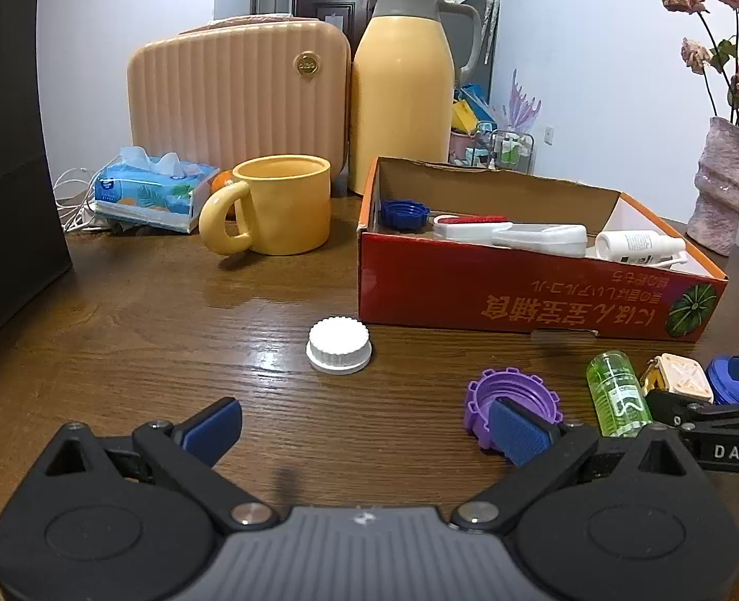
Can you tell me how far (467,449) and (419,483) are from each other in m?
0.035

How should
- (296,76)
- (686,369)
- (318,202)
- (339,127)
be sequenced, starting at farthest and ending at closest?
(339,127), (296,76), (318,202), (686,369)

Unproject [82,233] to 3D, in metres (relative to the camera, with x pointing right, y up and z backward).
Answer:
(-0.378, 0.090, -0.405)

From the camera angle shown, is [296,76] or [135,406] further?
[296,76]

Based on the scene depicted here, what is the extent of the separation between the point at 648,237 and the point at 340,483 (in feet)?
0.962

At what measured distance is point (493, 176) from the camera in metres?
0.427

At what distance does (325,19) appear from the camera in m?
3.626

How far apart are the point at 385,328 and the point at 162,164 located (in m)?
0.316

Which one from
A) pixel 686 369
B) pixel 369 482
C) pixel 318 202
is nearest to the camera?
pixel 369 482

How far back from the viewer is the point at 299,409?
0.687 ft

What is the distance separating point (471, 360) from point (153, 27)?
3.014m

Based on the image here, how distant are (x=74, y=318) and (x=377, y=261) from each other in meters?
0.259

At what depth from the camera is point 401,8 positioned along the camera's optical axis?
0.383 metres

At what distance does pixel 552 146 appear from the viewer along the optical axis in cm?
164.5

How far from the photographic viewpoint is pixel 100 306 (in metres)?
0.277

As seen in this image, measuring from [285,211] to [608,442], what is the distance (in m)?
0.310

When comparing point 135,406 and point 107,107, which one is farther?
point 107,107

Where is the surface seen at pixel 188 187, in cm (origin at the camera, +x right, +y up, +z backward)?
(-19.5, 12.2, -37.4)

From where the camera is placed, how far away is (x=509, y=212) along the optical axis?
44.9cm

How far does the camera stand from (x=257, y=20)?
1.413ft

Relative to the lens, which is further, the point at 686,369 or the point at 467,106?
the point at 467,106

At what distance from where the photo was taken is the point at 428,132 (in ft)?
1.523

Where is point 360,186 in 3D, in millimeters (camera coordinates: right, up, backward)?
(-12, 153, -504)
